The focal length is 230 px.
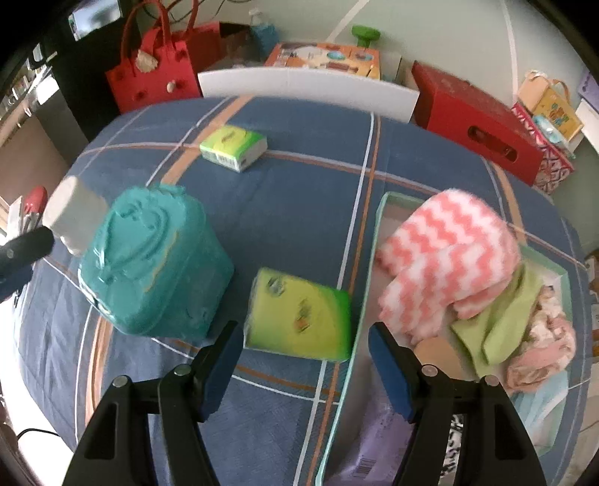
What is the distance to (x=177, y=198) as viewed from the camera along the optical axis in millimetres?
106

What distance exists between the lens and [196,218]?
106mm

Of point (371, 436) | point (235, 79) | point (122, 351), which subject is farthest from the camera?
point (235, 79)

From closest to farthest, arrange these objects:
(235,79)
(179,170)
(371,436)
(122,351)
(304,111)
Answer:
(371,436), (122,351), (179,170), (304,111), (235,79)

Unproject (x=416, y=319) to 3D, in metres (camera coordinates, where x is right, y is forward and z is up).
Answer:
(0.077, 0.140, -0.038)

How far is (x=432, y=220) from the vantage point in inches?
5.78

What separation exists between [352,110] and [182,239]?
0.311 meters

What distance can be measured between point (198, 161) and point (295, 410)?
26.7cm

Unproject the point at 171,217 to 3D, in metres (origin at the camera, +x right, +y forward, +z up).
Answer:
(-0.066, 0.100, 0.023)

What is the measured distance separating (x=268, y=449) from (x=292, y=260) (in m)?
0.150

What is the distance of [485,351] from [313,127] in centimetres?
30.1

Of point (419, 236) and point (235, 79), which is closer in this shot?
point (419, 236)

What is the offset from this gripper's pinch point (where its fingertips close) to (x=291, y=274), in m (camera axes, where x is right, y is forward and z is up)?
(-0.011, 0.049, 0.028)

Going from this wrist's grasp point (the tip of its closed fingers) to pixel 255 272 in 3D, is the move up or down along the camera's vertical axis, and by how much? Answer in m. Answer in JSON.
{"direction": "up", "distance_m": 0.029}

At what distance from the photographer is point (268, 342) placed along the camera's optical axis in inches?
4.50

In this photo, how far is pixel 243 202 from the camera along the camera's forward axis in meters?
0.205

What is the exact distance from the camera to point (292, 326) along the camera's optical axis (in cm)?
11.8

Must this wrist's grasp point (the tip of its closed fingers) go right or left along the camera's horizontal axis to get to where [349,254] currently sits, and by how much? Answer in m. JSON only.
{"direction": "right", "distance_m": 0.036}

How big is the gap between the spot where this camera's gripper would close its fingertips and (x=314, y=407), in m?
0.066

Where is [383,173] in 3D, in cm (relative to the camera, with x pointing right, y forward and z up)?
(8.6, 22.4, 9.7)

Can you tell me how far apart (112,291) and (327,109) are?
1.094 feet

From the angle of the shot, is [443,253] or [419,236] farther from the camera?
[419,236]

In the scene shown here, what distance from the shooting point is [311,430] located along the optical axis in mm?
132

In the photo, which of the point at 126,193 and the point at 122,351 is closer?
the point at 126,193

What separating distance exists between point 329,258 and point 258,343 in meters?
0.095

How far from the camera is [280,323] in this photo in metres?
0.117

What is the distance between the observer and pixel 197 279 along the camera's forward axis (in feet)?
0.393
